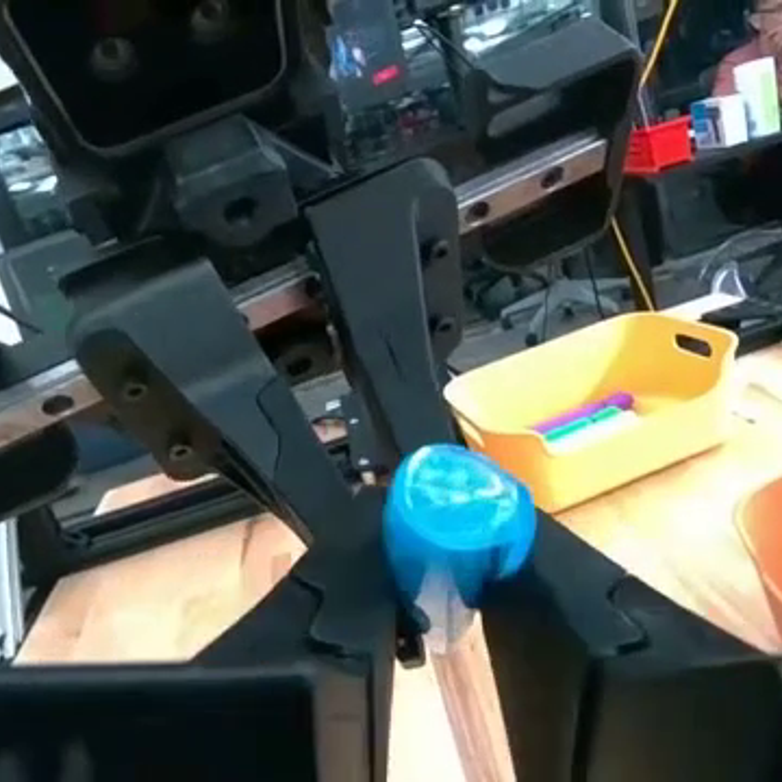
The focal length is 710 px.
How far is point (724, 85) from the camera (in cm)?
218.8
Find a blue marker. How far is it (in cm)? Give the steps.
Position in the image: (459, 509)
Edges: (389, 491), (490, 579)
Apparent size = sqrt((490 - 389)**2 + (579 - 491)**2) = 134 px
Actual size ~ 1.6 cm
Distance from the camera = focal length * actual size / apparent size = 710 * 1.6 / 134 = 8.5 cm
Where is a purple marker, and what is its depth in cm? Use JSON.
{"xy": [617, 400], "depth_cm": 62.0}
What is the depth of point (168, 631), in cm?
52.5
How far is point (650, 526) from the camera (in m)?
0.47
